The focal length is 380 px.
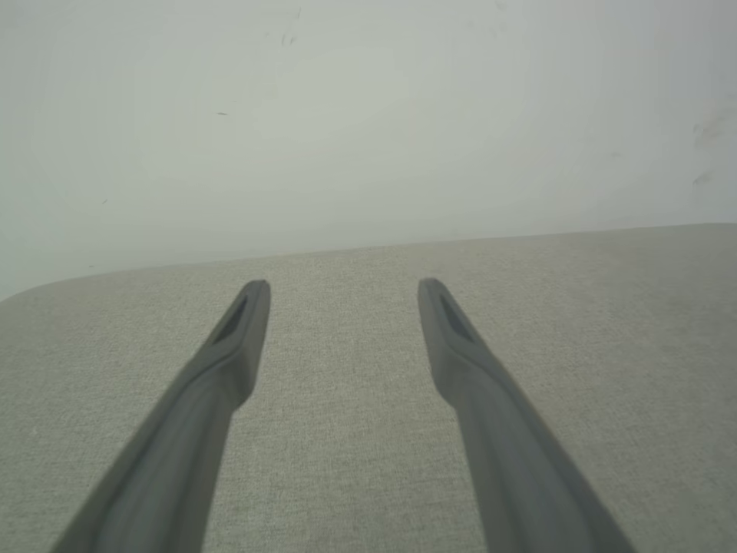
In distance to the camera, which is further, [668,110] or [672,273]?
[668,110]

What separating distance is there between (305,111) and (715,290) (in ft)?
1.75

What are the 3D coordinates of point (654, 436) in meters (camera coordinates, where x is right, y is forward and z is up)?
(0.177, 0.233, -0.099)

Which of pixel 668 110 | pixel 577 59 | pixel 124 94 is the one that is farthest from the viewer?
pixel 668 110

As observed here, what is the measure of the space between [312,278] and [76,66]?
0.44 metres

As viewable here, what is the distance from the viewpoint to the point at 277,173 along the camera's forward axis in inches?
22.81

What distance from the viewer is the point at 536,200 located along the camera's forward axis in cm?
67.0

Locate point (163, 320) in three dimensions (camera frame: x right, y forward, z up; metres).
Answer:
(-0.194, 0.351, -0.042)

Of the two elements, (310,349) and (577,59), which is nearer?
(310,349)

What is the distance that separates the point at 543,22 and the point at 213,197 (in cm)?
55.8

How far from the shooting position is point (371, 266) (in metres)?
0.44

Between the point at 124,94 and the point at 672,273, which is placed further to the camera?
the point at 124,94

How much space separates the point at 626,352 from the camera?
29.3 cm

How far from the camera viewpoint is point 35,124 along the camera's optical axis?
1.638ft

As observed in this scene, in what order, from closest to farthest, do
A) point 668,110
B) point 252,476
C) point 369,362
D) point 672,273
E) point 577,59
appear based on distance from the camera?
point 252,476 → point 369,362 → point 672,273 → point 577,59 → point 668,110

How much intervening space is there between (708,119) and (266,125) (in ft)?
2.49

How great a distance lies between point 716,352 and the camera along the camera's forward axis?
28.8 centimetres

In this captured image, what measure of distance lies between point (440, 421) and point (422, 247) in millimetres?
269

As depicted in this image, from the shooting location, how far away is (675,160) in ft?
2.20

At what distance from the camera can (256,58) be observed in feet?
1.64

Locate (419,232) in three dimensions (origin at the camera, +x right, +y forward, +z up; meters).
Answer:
(0.090, 0.666, 0.079)

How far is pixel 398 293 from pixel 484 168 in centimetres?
35.7

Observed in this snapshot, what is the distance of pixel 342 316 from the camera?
0.34m
